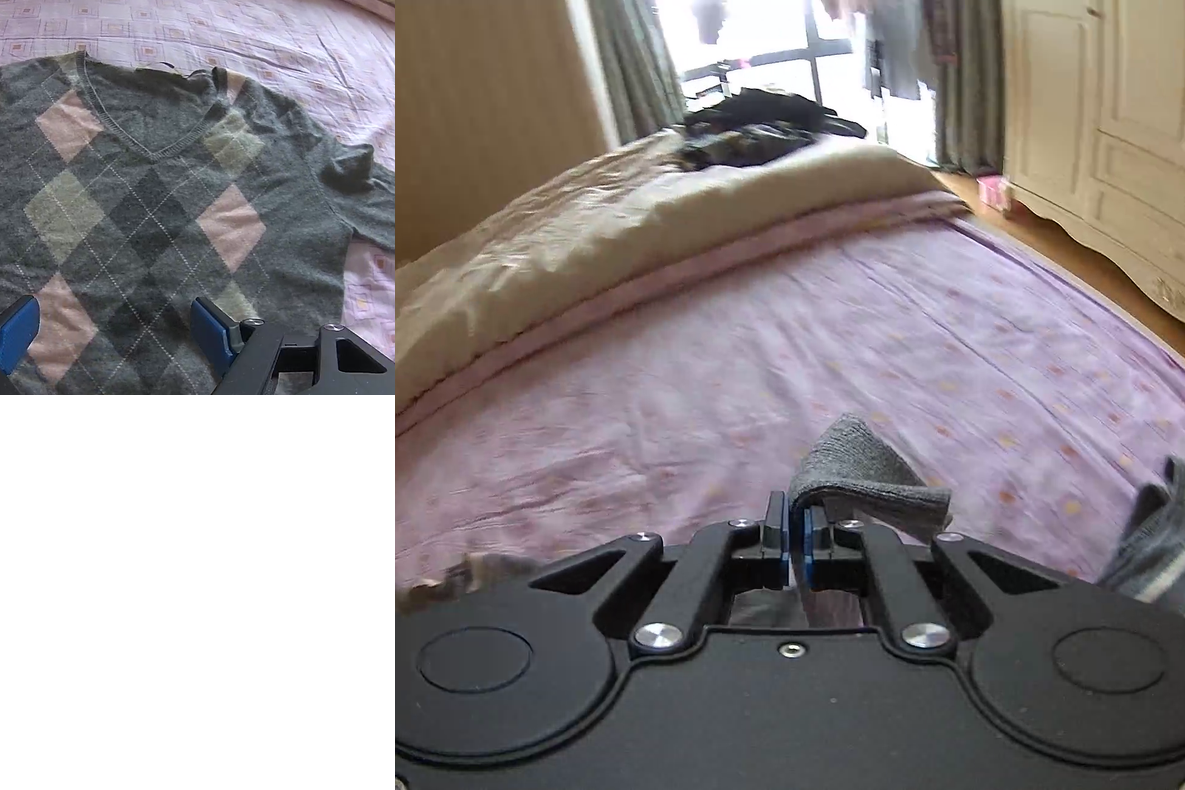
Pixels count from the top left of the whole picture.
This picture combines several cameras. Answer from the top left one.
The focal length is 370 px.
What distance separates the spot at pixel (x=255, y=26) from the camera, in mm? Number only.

528

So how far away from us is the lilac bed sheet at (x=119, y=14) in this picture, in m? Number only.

0.452

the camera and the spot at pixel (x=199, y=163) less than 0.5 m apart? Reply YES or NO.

YES.

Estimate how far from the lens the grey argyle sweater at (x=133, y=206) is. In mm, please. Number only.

319

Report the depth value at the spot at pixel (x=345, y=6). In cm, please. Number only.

68.1

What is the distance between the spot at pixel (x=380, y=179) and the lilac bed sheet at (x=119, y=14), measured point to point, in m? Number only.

0.408

